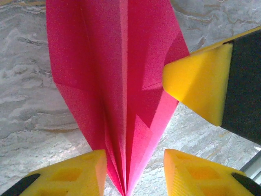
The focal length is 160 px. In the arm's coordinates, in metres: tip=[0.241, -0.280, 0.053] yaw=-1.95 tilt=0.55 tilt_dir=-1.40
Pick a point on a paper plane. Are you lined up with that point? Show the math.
Paper plane: at (122, 81)
Spot straight below the gripper: (125, 149)
Error right in the picture ≈ -0.002 m
Error up in the picture ≈ 0.045 m
Picture right, in the arm's axes = (cos(yaw), sin(yaw)) = (cos(-1.95), sin(-1.95)) = (-0.370, -0.929)
Picture up, in the arm's axes = (-sin(yaw), cos(yaw)) = (0.929, -0.370)
Move = error right · picture right + error up · picture up = -0.002 · (-0.370, -0.929) + 0.045 · (0.929, -0.370) = (0.043, -0.015) m
New position = tip + move = (0.241, -0.280) + (0.043, -0.015) = (0.284, -0.295) m
Distance to move = √(0.043² + (-0.015)²) = 0.046 m
Lined up (within 0.02 m)? 0.046 ≥ 0.02, so no
